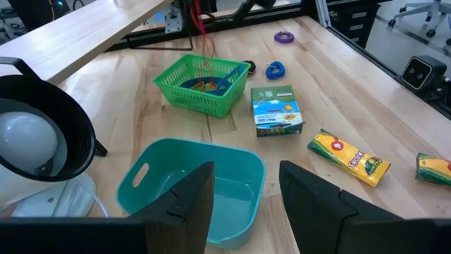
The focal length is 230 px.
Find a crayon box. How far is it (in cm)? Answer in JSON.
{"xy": [277, 118], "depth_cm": 34.9}
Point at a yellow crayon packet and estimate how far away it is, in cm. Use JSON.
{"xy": [368, 168], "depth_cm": 27.9}
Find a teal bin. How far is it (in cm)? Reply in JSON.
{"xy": [173, 156], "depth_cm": 30.8}
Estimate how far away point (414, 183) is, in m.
0.28
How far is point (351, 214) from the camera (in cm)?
5.9
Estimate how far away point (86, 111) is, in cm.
46.6
